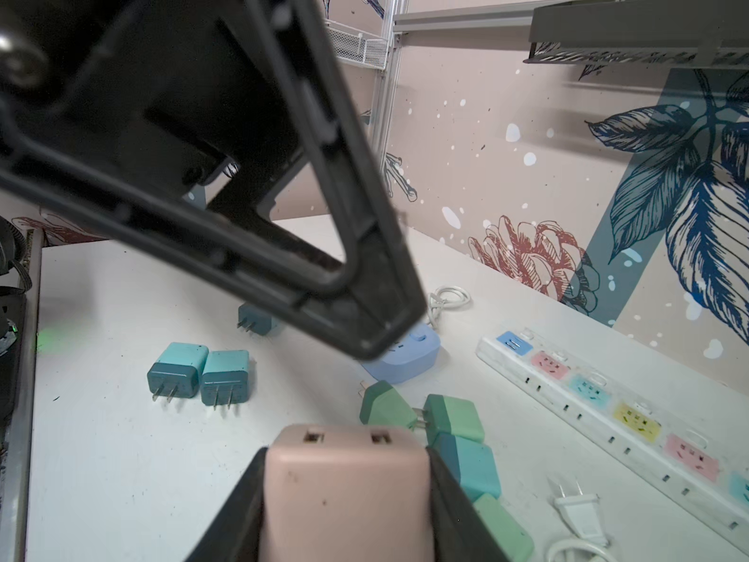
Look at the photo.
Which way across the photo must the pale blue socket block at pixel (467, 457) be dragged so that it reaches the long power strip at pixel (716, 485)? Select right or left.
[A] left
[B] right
B

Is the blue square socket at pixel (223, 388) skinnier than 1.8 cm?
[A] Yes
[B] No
B

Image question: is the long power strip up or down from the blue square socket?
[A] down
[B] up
A

